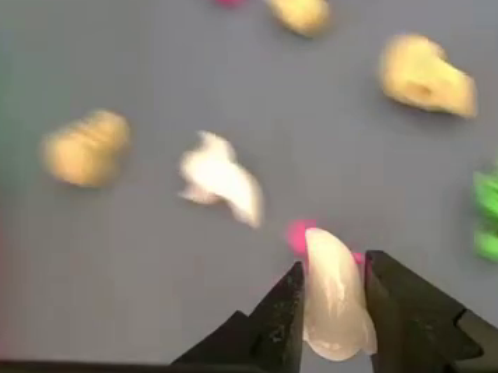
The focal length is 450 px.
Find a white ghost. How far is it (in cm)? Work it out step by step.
Pixel: (337, 326)
Endpoints: (339, 240), (339, 359)
Size in pixels = 359 - 240 = 119 px
True size ~ 2.6 cm
Depth = focal length * true size / size in pixels = 450 * 2.6 / 119 = 9.8 cm
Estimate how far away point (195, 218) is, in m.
0.176
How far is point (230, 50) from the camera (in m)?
0.201
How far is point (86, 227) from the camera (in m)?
0.187
